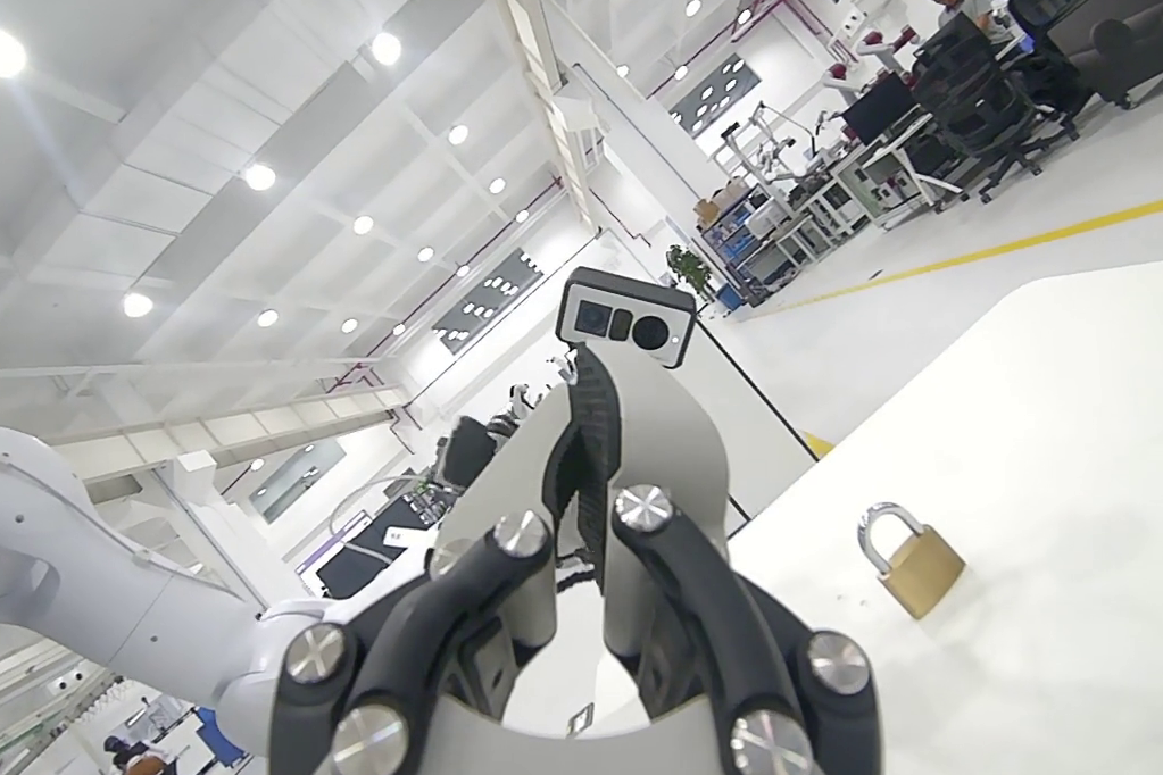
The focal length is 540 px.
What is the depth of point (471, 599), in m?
0.078
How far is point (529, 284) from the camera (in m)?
6.094
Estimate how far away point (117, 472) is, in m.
4.175
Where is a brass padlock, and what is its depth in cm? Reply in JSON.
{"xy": [923, 569], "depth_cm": 30.8}
